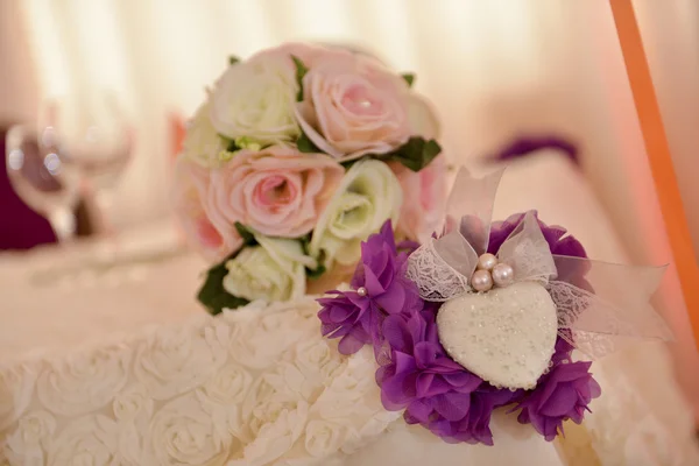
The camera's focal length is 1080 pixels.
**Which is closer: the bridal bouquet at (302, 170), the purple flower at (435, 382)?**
That would be the purple flower.

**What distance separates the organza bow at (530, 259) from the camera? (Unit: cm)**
Roughly 64.6 centimetres from the viewpoint.

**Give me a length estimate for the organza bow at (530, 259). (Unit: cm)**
About 15.2 centimetres.

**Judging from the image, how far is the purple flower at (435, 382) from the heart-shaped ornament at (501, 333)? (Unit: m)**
Around 0.049 metres, point to point.

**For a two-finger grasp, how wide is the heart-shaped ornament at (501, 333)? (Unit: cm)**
Maybe 6.9 centimetres.

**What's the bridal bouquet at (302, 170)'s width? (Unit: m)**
About 0.206 metres across.

